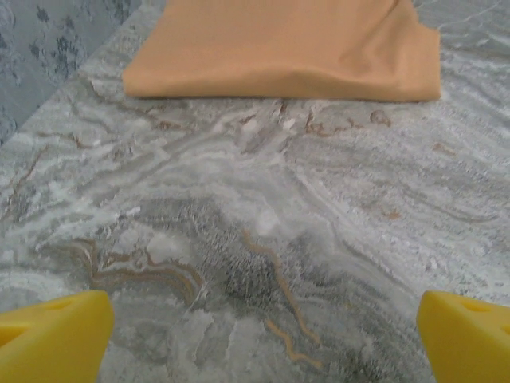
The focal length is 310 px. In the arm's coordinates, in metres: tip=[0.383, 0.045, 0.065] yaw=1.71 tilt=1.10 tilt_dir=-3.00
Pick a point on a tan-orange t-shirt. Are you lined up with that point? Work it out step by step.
Tan-orange t-shirt: at (287, 48)
Going straight down, the gripper lands at: (264, 344)
Error right in the image ≈ 0.017 m
Error up in the image ≈ 0.170 m
Image right, in the arm's axes = (cos(yaw), sin(yaw)) = (cos(1.71), sin(1.71)) = (-0.139, 0.990)
Image up, in the arm's axes = (-sin(yaw), cos(yaw)) = (-0.990, -0.139)
Move = error right × image right + error up × image up = 0.017 × (-0.139, 0.990) + 0.170 × (-0.990, -0.139) = (-0.171, -0.007) m
New position = tip + move = (0.383, 0.045) + (-0.171, -0.007) = (0.212, 0.038) m
Distance to move = √((-0.171)² + (-0.007)²) = 0.171 m
Lined up (within 0.02 m)? 0.171 ≥ 0.02, so no
